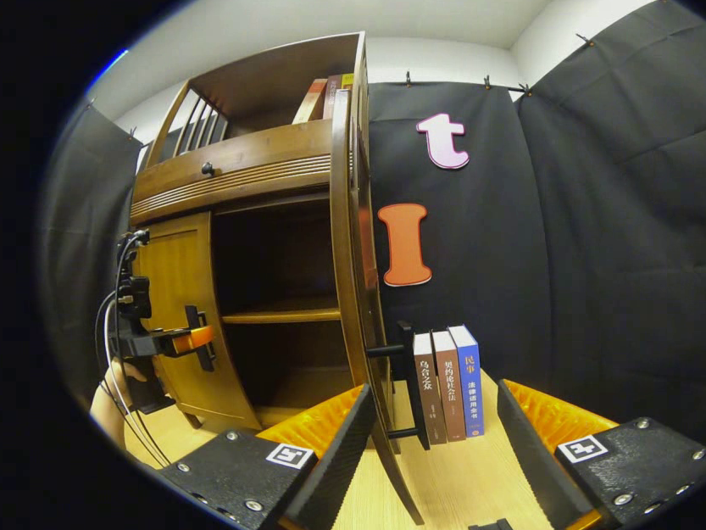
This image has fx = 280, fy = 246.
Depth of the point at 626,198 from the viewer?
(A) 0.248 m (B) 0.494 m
B
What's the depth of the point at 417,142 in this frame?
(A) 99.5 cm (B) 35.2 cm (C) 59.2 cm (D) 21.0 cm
A
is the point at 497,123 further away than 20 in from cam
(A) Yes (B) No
A
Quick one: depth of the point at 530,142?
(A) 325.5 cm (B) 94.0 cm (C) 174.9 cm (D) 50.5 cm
B
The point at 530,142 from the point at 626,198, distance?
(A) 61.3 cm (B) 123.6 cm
A
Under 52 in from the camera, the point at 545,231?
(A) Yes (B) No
A
